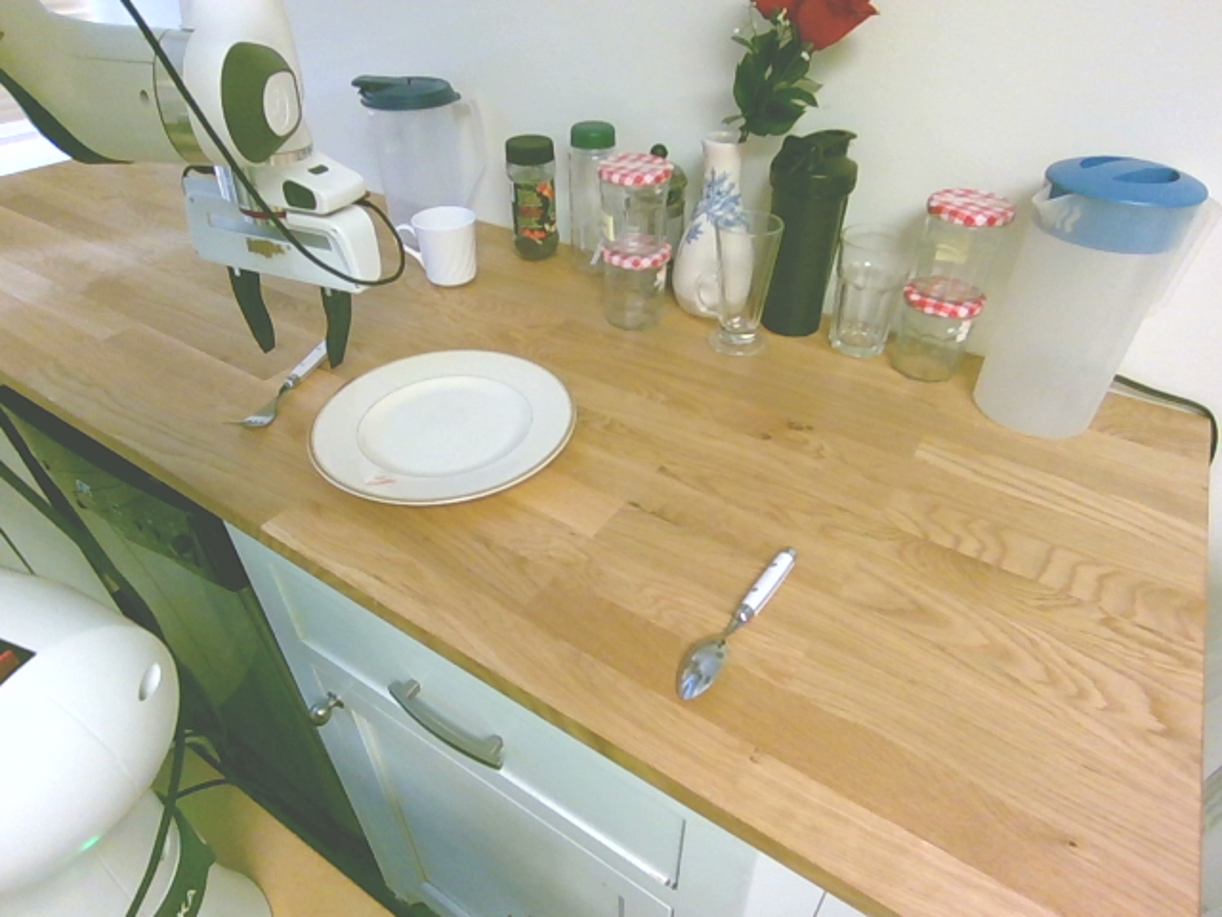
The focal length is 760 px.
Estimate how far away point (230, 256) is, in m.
0.754
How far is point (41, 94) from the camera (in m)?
0.528
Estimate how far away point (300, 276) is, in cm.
73.8
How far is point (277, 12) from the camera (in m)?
0.622
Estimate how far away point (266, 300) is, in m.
0.801
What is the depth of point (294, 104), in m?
0.620
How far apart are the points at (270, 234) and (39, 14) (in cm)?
24.4
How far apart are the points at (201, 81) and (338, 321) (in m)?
0.263
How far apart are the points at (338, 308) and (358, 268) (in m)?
0.069
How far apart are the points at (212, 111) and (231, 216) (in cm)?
19.4
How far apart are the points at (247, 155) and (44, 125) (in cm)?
13.6
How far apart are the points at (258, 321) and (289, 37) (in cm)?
28.3
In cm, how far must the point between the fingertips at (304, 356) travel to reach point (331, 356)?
4.8
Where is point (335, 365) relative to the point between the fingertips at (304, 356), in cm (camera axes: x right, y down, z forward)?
4.1, 1.3, -2.2
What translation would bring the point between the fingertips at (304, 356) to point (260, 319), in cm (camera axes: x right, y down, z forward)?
-3.9, -3.6, -1.9
